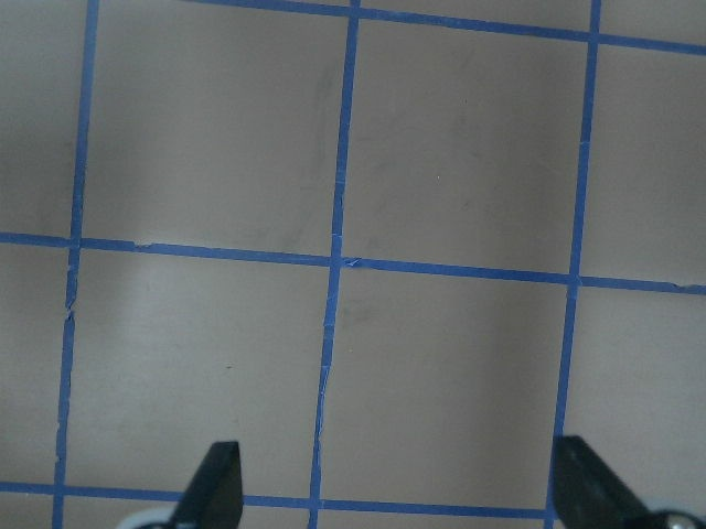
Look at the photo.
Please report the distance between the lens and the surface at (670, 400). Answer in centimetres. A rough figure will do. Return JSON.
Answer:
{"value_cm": 51}
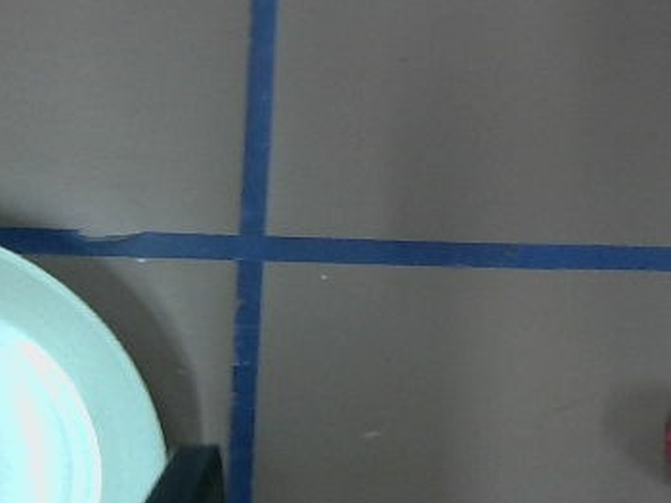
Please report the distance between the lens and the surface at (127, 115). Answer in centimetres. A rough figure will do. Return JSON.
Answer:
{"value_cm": 34}
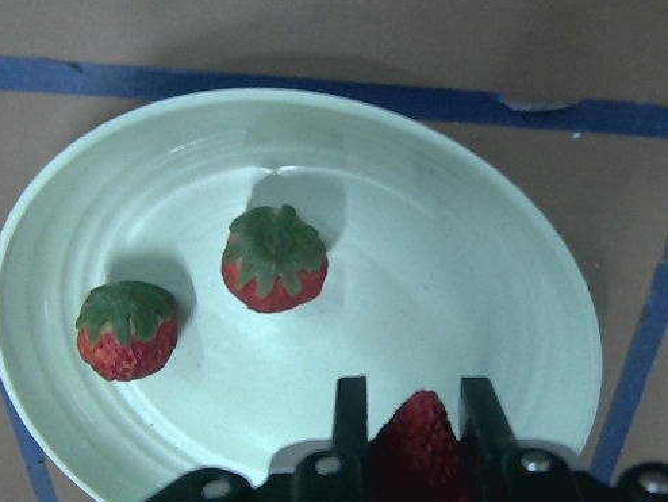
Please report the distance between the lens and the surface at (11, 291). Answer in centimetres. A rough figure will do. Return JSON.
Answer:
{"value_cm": 21}
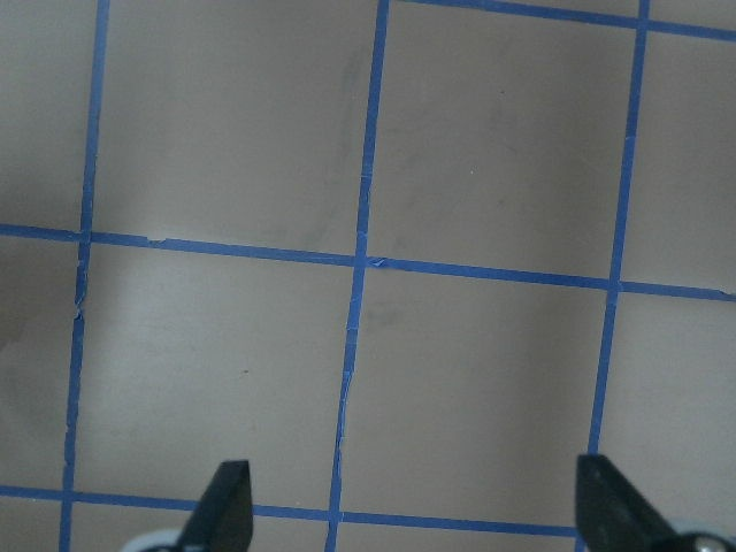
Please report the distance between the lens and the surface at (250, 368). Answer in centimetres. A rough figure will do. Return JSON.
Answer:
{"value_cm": 48}
